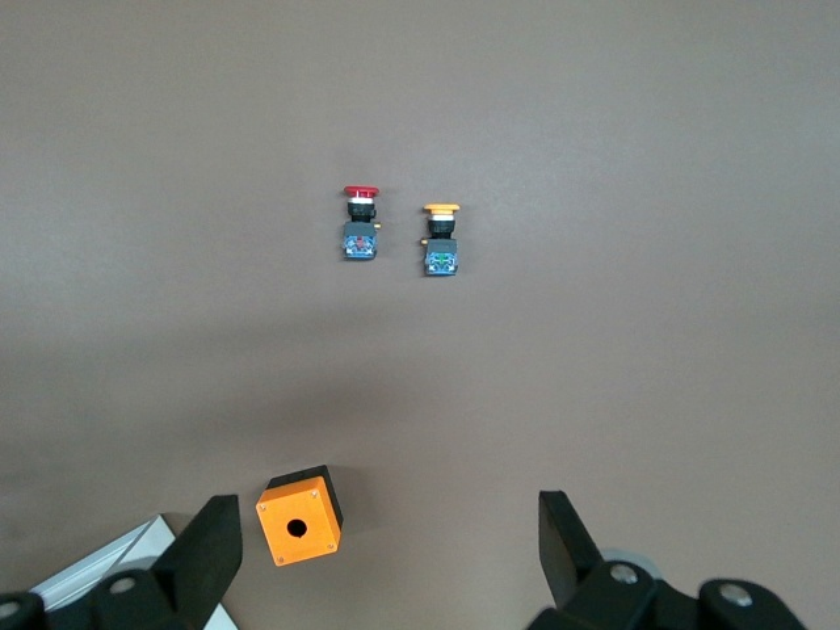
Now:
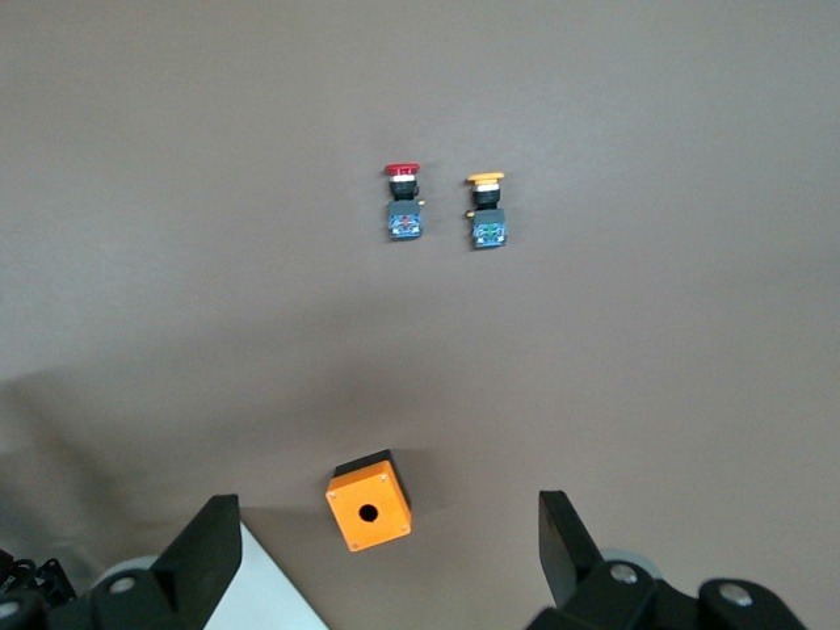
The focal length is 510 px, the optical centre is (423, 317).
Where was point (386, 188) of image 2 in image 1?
[344, 208]
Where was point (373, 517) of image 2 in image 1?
[301, 533]
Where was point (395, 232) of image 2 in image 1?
[349, 252]
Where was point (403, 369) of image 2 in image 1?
[346, 387]
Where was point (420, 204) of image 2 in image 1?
[376, 227]
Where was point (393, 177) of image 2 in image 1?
[351, 199]
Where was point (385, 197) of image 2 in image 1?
[342, 217]
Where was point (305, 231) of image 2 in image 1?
[260, 242]
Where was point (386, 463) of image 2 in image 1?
[320, 479]
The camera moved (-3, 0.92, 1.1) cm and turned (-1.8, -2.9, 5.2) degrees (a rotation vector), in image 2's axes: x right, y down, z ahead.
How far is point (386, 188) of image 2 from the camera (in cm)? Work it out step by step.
In image 1: (344, 208)
Lens distortion: small
Corrected for the turn = (344, 208) rotated by (1.8, 2.9, -5.2) degrees = (360, 198)
Shift in x = 360 - 386 = -26 px
Pixels from centre = 360 - 423 = -63 px
Depth = (focal length * move right - pixels from centre * move ahead) / shift = (510 * (-3) - (-63) * 1.1) / (-26) = (-1530 - (-69.3)) / (-26) = -1460.7 / (-26) = 56.2 cm
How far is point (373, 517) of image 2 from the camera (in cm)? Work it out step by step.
In image 1: (301, 533)
Lens distortion: small
Corrected for the turn = (301, 533) rotated by (1.8, 2.9, -5.2) degrees = (348, 521)
Shift in x = 348 - 373 = -25 px
Pixels from centre = 348 - 423 = -75 px
Depth = (focal length * move right - pixels from centre * move ahead) / shift = (510 * (-3) - (-75) * 1.1) / (-25) = (-1530 - (-82.5)) / (-25) = -1447.5 / (-25) = 57.9 cm
